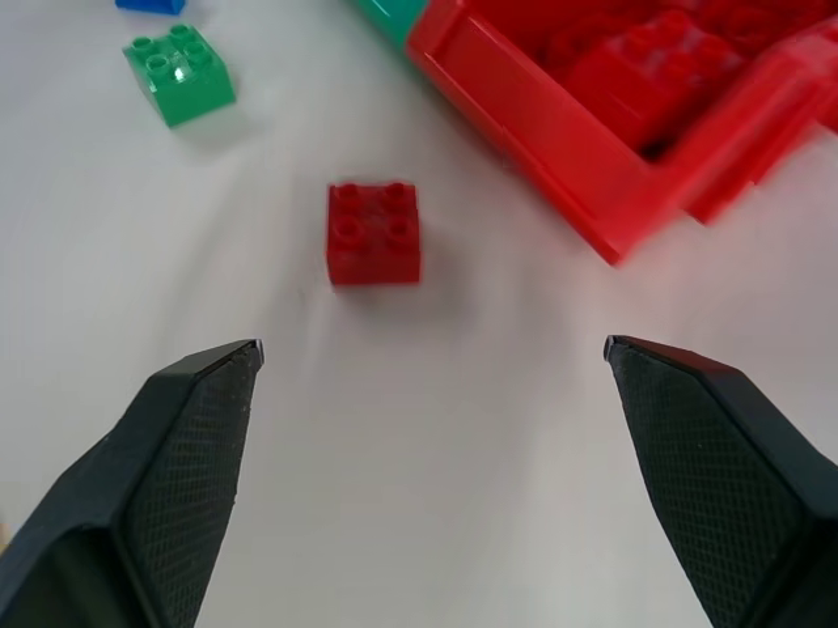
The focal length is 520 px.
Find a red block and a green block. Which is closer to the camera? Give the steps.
Red block: pixel (373, 241), depth ≈ 16.9 cm
Green block: pixel (181, 75), depth ≈ 20.5 cm
Comparison: 16.9 < 20.5
Closer: red block
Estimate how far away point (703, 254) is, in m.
0.192
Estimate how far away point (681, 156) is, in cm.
14.2
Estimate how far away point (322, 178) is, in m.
0.207
